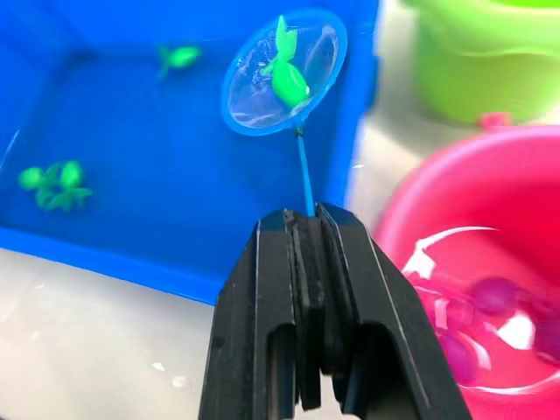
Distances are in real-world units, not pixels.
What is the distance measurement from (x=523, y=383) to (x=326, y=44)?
0.628ft

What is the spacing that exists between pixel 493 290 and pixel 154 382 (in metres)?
0.196

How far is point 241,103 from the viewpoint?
191mm

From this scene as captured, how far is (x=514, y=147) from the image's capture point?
13.4cm

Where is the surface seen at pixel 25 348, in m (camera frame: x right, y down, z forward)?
(-0.173, 0.096, 0.229)

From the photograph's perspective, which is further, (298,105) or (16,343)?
(16,343)

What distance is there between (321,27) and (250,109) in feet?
0.182

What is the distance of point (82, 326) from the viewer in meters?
0.222

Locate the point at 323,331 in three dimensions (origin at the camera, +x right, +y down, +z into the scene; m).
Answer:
(0.008, 0.022, 0.061)

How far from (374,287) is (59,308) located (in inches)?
9.69

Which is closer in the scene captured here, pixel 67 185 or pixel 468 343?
pixel 468 343

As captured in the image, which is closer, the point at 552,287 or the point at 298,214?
the point at 298,214

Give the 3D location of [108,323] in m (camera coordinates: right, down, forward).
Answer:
(-0.110, 0.075, 0.218)

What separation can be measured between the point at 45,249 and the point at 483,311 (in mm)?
237

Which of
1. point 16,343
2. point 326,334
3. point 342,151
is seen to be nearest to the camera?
point 326,334

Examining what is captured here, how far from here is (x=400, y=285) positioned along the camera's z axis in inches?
2.46

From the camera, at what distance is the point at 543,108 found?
7.64 inches

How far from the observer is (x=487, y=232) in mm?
184

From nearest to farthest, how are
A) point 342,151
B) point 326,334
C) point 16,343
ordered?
1. point 326,334
2. point 342,151
3. point 16,343

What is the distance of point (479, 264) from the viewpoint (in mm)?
183

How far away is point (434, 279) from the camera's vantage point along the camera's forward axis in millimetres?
184

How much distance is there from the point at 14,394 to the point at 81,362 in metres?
0.052

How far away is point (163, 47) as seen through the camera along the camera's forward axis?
0.273 m
